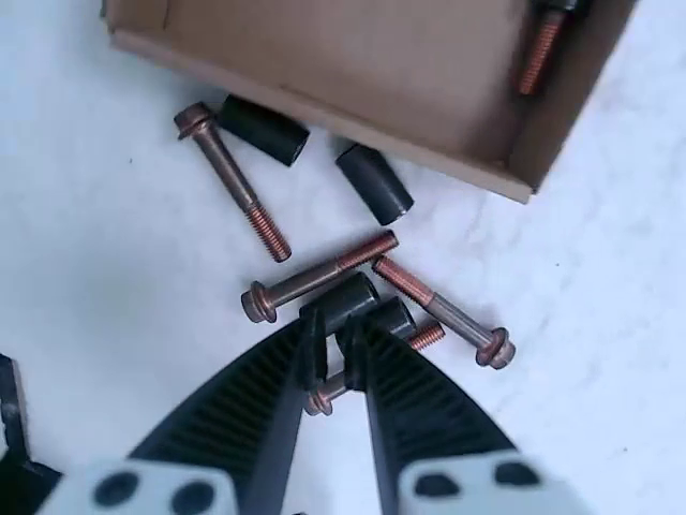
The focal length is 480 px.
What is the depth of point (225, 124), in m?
0.190
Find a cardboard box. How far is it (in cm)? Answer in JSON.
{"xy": [405, 77], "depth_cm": 19.5}
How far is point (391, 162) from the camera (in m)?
0.205
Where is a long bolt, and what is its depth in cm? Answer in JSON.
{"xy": [496, 351], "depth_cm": 21.7}
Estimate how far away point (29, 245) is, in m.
0.215
